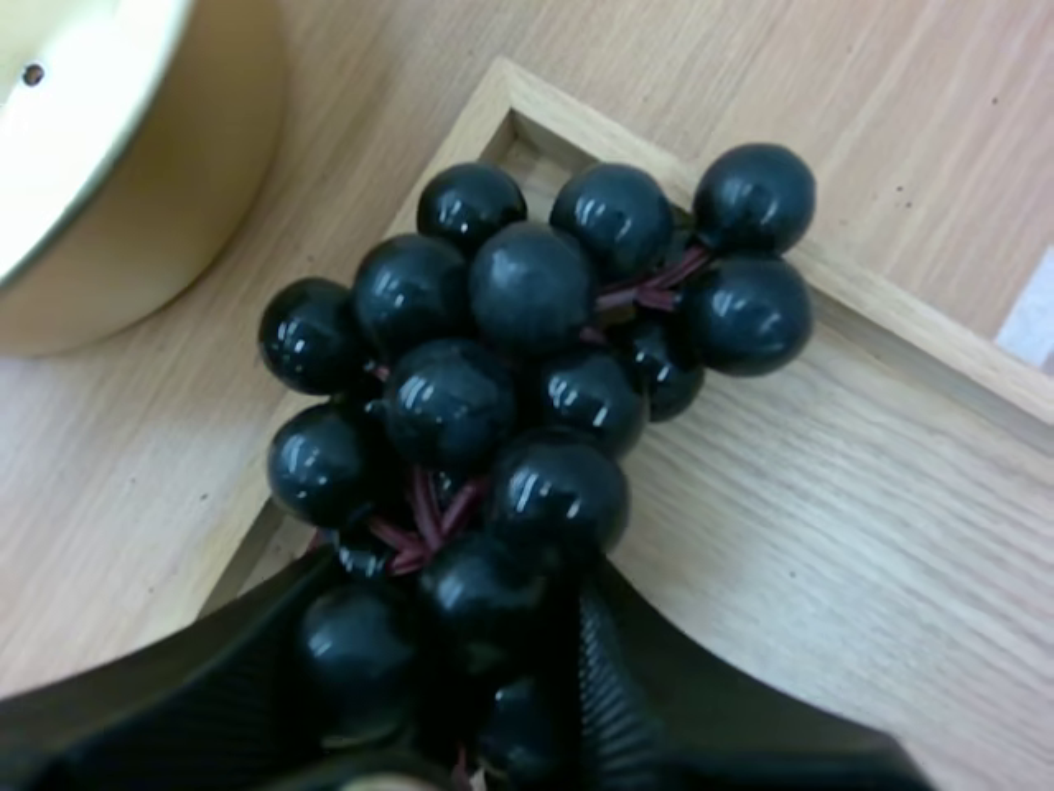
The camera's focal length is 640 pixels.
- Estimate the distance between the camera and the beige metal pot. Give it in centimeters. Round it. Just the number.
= 9
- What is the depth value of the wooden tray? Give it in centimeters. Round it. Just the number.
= 14
